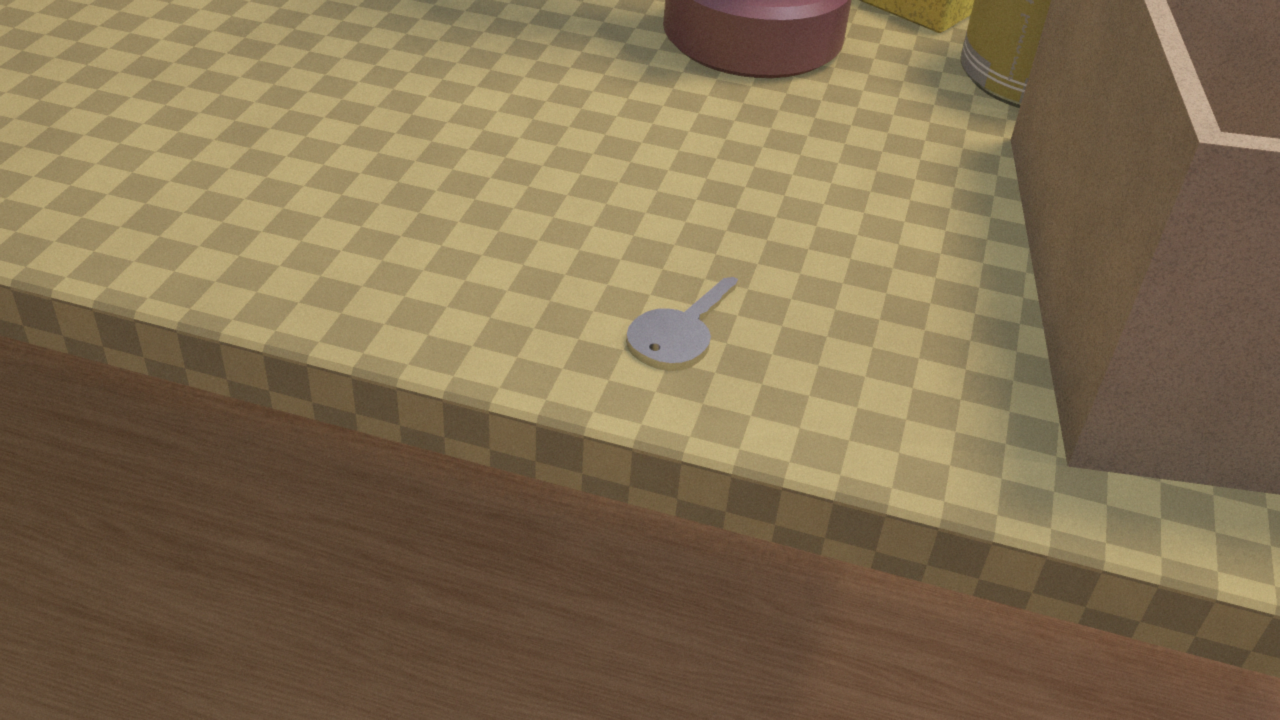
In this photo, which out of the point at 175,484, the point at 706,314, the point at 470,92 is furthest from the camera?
the point at 175,484

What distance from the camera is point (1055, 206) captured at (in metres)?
0.46

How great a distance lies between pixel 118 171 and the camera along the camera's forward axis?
49.7 centimetres

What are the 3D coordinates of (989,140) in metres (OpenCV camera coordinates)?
(0.152, -0.095, 0.554)

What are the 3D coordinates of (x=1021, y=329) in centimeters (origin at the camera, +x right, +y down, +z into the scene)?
(13.7, -1.1, 45.7)

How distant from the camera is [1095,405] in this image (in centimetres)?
38.8

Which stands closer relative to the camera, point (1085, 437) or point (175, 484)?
point (1085, 437)

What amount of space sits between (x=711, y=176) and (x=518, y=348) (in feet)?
0.43

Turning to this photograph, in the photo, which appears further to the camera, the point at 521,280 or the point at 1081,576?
the point at 521,280

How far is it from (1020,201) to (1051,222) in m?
0.06

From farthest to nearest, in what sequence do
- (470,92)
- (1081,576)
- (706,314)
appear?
1. (470,92)
2. (706,314)
3. (1081,576)

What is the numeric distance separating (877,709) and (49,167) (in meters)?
0.99

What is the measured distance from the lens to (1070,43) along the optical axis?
47.3cm

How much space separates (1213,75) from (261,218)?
0.38m

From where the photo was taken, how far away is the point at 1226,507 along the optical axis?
39.7 centimetres

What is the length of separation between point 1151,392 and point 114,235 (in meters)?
0.36

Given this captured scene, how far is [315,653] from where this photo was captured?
1.27m

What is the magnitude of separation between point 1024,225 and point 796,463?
0.17 meters

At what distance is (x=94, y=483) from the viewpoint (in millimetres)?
1421

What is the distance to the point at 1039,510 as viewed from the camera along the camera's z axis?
1.284 feet

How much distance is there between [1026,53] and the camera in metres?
0.56

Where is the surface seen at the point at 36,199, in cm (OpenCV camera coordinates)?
(-22.7, -6.0, 48.0)
